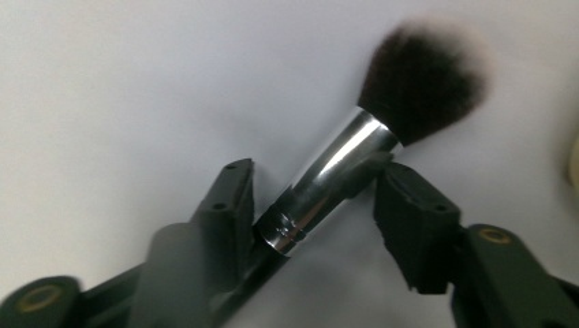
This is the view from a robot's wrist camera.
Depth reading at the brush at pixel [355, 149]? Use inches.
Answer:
3.1
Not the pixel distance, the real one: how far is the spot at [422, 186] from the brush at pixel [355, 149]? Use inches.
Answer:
0.7
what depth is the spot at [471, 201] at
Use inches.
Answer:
4.1
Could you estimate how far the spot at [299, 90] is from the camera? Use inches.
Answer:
4.1
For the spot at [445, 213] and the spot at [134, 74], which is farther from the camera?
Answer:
spot at [134, 74]
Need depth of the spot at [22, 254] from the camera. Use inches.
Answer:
4.6
